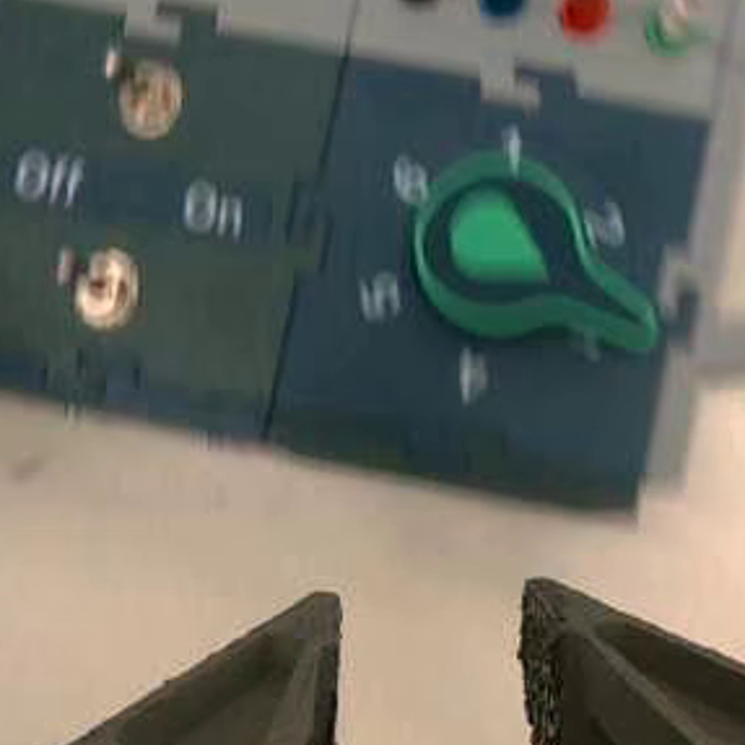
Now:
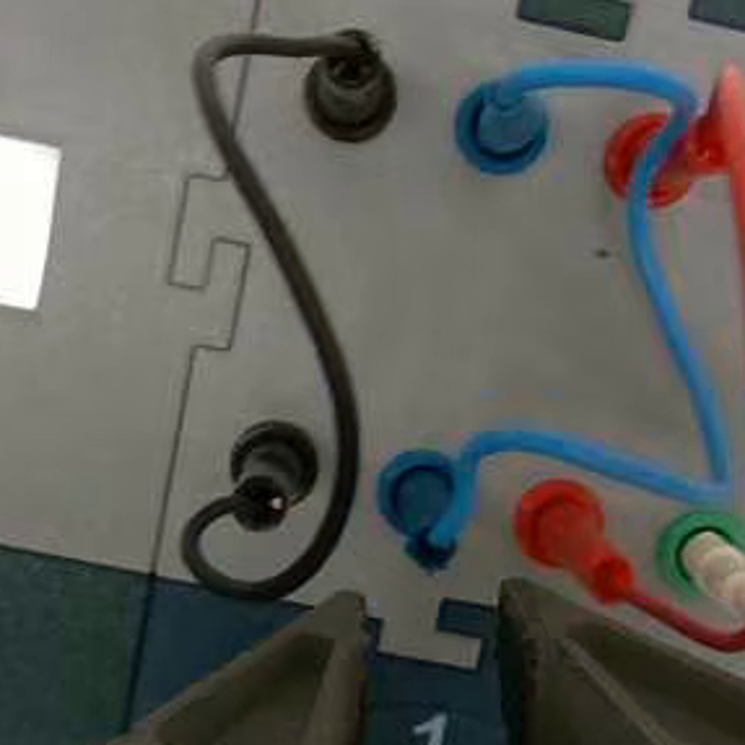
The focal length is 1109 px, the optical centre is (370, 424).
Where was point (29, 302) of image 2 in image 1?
out of view
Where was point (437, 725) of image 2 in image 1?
[515, 140]
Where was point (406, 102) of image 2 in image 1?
out of view
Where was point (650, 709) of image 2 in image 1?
on the gripper
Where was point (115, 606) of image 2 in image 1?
[323, 69]
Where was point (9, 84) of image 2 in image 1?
out of view
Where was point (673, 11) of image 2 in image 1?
out of view
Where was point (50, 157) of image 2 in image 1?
out of view
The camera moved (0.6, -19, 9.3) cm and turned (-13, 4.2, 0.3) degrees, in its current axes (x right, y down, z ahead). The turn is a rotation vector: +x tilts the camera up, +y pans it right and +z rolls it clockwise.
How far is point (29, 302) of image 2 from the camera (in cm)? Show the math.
Match in image 1: out of view, so can't triangulate
Estimated depth ~ 16.8 cm
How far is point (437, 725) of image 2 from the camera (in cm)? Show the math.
Match in image 1: (515, 140)
Lens distortion: small
Without the rotation = (515, 140) rotated by (13, -4.2, -0.3) degrees = (440, -147)
Shift in y = -147 - 725 = -872 px
Pixels from centre = -147 - 424 = -571 px
Depth = (focal length * move down - pixels from centre * move ahead) / shift = (1109 * (-19) - (-571) * 9.3) / (-872) = (-21071 - (-5310.3)) / (-872) = -15760.7 / (-872) = 18.1 cm
